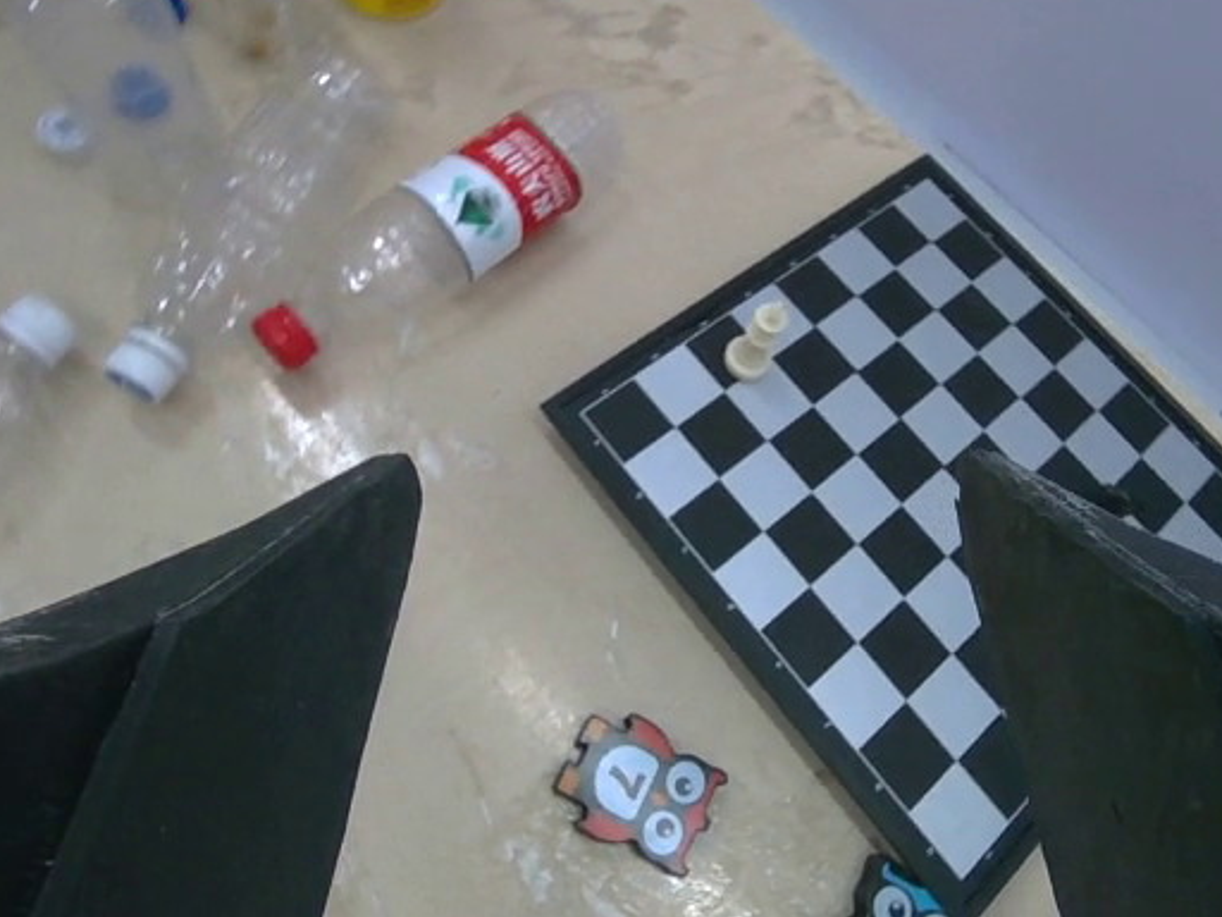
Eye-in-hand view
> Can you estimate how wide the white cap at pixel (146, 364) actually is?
I'd put it at 1.2 in.
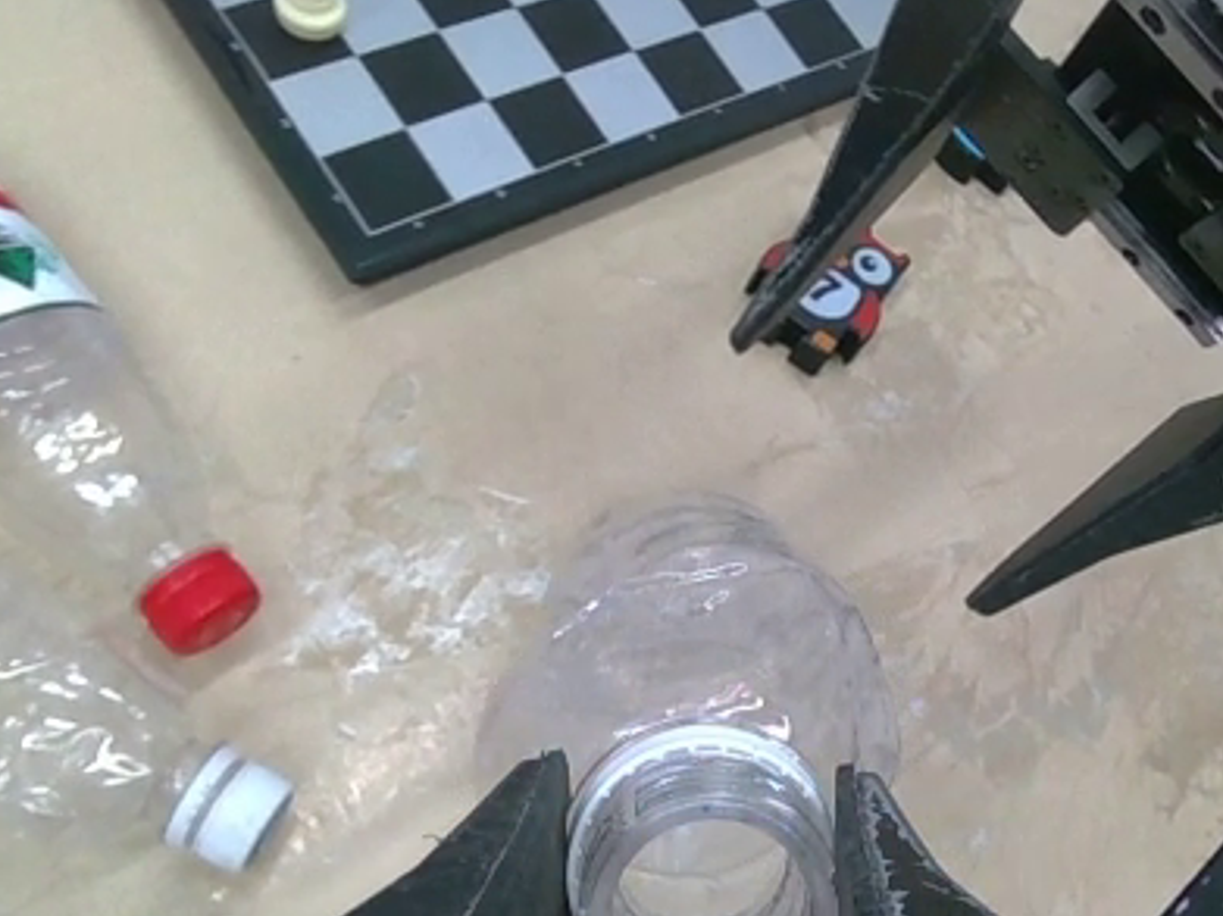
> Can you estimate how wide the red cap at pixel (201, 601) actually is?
I'd put it at 1.2 in.
